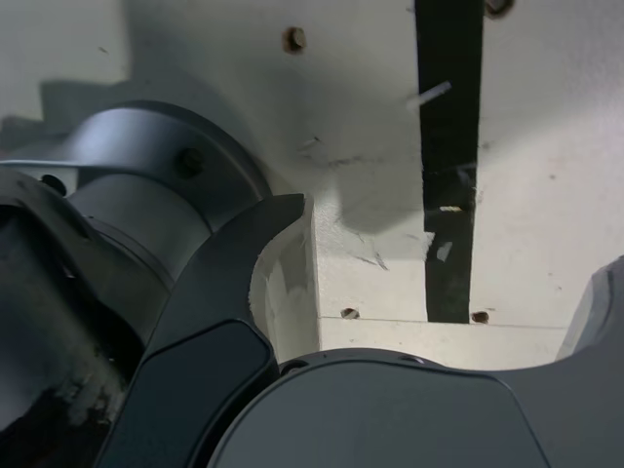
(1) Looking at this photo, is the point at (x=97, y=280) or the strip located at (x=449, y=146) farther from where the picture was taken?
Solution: the strip located at (x=449, y=146)
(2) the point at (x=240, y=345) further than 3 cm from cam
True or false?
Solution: true
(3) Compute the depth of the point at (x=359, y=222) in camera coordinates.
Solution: approximately 17 cm
